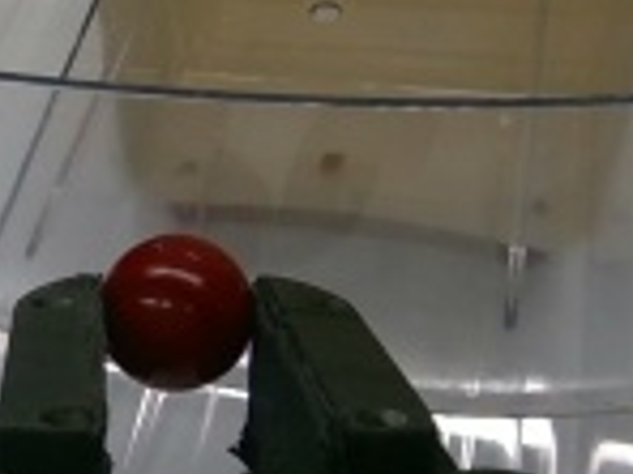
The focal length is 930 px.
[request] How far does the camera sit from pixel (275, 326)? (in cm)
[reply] 9.6 cm.
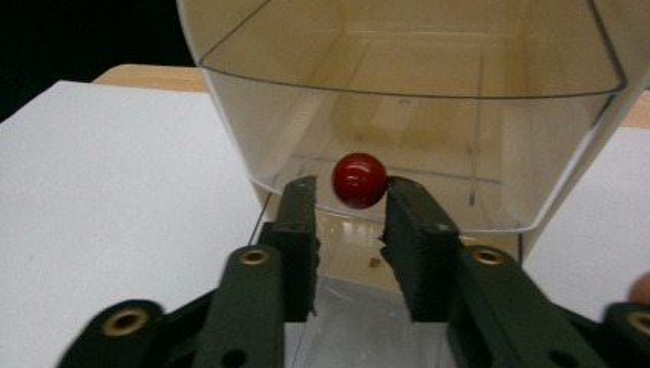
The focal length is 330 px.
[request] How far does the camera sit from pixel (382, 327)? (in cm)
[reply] 20.4 cm.
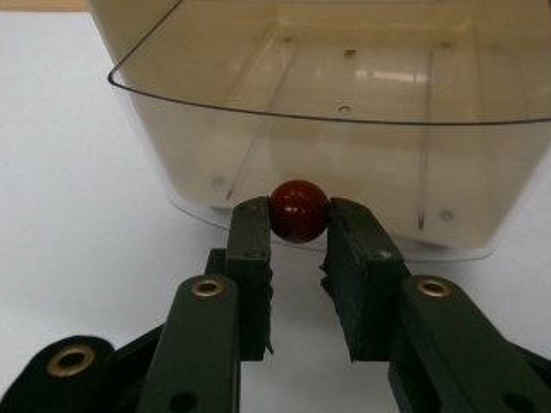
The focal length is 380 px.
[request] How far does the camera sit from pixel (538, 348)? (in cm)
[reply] 12.6 cm.
